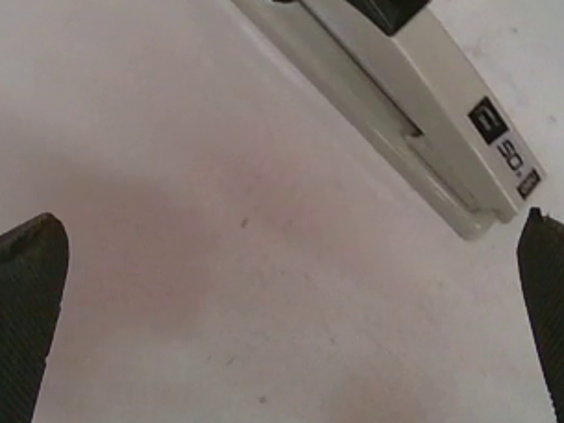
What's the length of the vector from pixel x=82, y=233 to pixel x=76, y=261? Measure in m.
Just about 0.01 m.
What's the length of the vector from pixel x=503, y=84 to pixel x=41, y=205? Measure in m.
Just about 0.20 m.
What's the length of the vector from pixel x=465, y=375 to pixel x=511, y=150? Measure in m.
Just about 0.09 m.
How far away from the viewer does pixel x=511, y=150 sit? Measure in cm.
Depth: 26 cm.
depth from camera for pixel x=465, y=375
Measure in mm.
Maybe 275 mm.
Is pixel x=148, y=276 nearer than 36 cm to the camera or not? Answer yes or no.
Yes.
